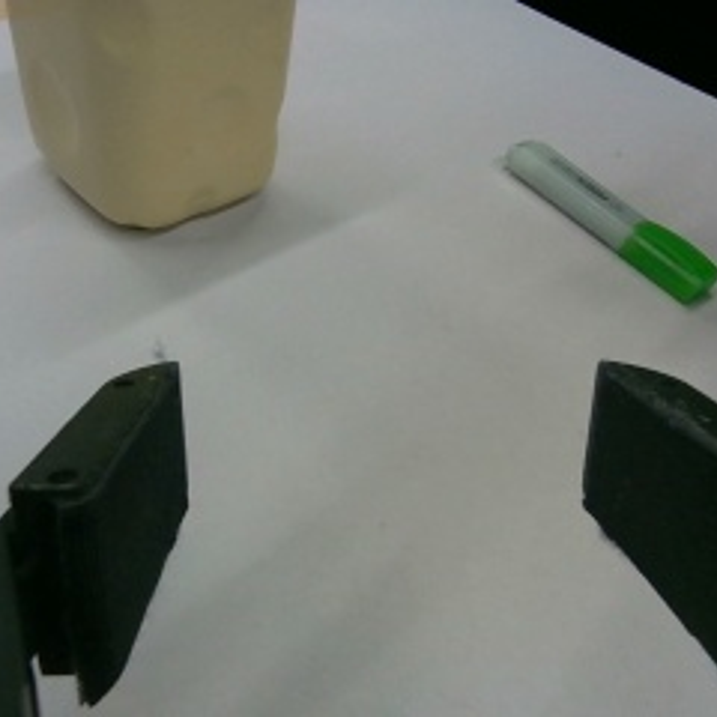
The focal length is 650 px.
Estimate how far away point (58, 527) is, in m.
0.066
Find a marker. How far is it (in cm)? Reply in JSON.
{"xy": [658, 252], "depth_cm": 29.4}
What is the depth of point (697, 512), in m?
0.078
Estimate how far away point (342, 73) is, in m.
0.399
